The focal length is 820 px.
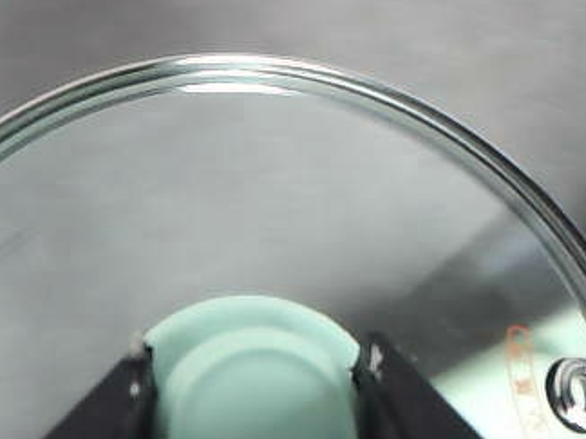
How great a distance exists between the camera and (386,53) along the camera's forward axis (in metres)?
0.409

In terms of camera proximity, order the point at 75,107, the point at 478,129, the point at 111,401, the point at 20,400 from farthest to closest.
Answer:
the point at 478,129 > the point at 20,400 > the point at 75,107 > the point at 111,401

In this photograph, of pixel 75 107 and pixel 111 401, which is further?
pixel 75 107

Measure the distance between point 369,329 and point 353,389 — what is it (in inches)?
10.05

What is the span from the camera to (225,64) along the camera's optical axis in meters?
0.165

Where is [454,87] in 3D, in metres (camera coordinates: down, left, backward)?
(-0.066, -0.080, -0.408)

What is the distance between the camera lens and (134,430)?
10.0 cm

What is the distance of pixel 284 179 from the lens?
1.198 ft

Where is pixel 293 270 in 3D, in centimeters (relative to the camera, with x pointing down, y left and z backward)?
(2.3, 0.0, -36.9)

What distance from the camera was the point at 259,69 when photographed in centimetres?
16.6

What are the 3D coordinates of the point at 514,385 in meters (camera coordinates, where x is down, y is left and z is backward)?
(0.030, -0.040, -0.154)

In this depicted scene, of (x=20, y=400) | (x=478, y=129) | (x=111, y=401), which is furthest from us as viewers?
(x=478, y=129)

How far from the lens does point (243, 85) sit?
0.165 meters

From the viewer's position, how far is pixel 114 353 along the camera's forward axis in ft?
1.172

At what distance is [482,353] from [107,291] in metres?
0.237

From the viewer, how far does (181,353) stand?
0.111 m

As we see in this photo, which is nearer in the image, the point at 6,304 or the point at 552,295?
the point at 552,295

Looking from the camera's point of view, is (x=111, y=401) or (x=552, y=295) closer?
(x=111, y=401)

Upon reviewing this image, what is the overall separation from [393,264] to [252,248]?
0.062 metres

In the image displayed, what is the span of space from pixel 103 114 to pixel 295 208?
0.212 meters

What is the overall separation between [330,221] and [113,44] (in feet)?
0.462

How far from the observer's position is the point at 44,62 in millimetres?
393

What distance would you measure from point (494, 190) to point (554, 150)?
25.3 cm
